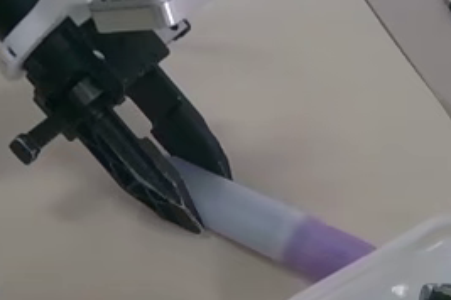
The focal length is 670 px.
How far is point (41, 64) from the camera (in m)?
0.286
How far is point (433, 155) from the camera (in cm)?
35.8
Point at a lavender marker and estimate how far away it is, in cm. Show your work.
Pixel: (257, 221)
Edges: (252, 248), (274, 200)
Apparent size = √((274 - 252)² + (248 - 200)²) = 53 px
Physical size ≈ 2.5 cm
Depth = focal length · physical size / apparent size = 670 · 2.5 / 53 = 31.6 cm
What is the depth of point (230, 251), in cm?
30.4
